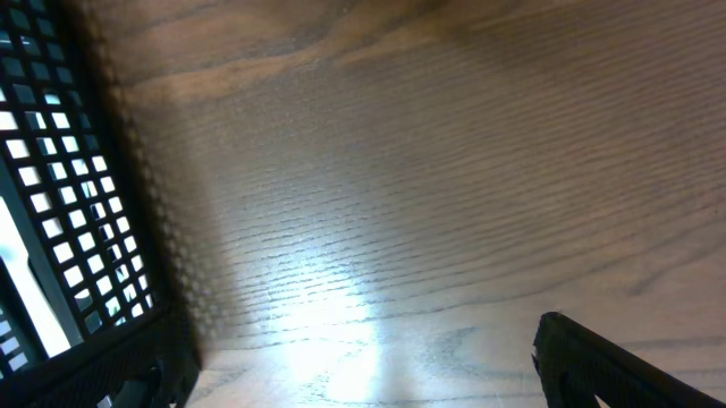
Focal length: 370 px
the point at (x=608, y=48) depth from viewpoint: 199mm
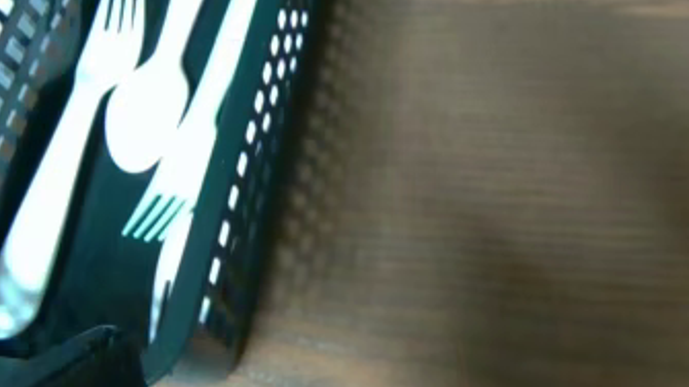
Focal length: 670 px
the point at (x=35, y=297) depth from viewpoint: 269mm
